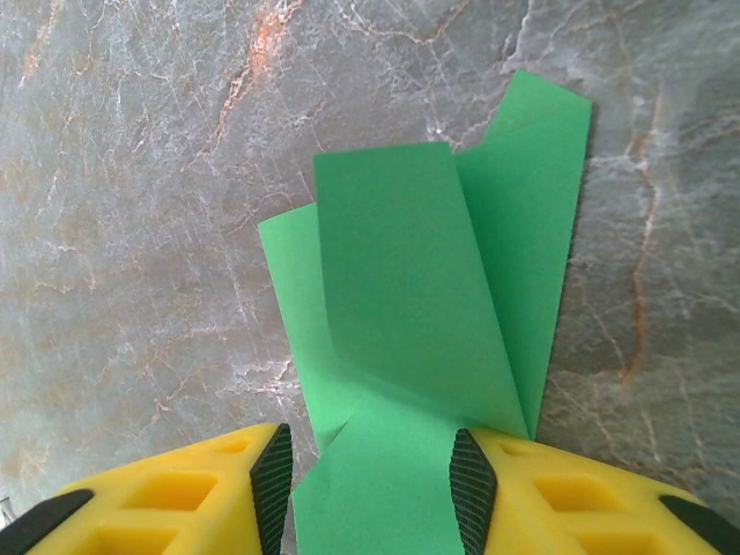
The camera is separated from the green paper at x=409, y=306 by 8.4 centimetres.
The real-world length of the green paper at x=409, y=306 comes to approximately 5.3 centimetres.
